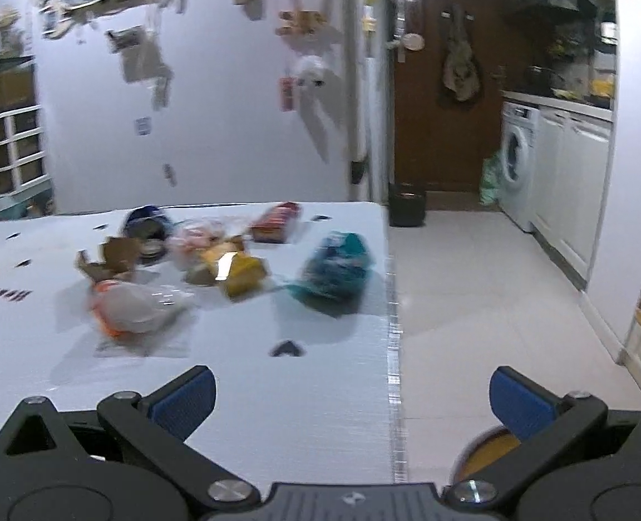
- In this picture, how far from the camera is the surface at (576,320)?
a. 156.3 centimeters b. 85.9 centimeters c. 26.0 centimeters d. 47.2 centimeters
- a. 156.3 centimeters
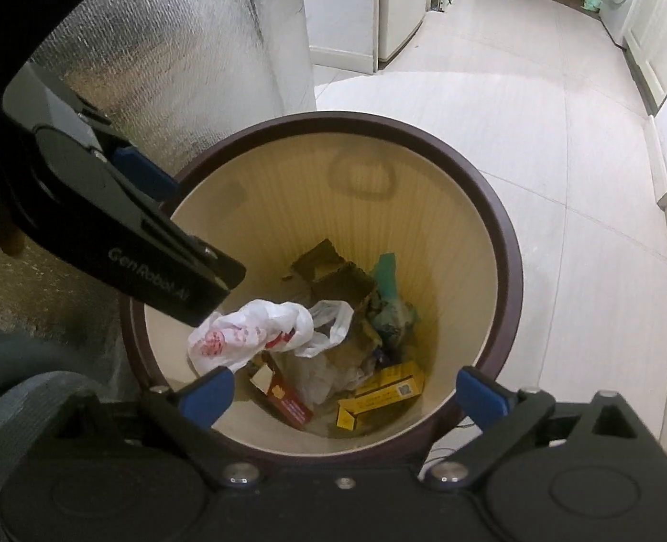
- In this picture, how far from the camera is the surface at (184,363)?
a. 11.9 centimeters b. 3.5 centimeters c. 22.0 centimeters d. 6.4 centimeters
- c. 22.0 centimeters
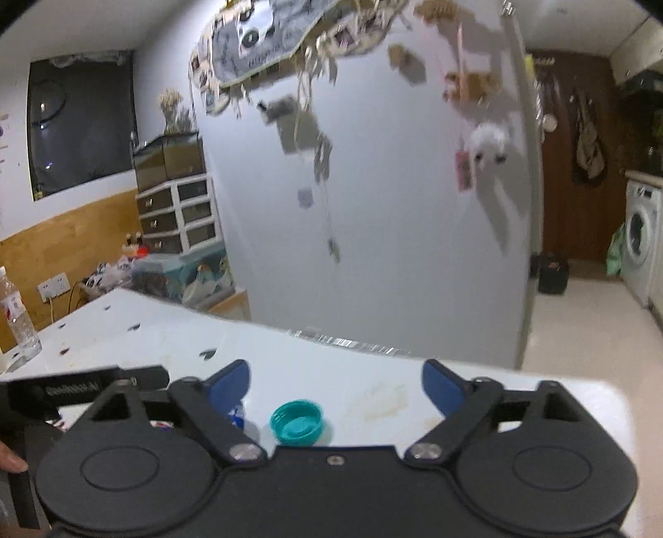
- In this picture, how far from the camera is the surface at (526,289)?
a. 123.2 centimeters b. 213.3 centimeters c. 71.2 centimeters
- c. 71.2 centimeters
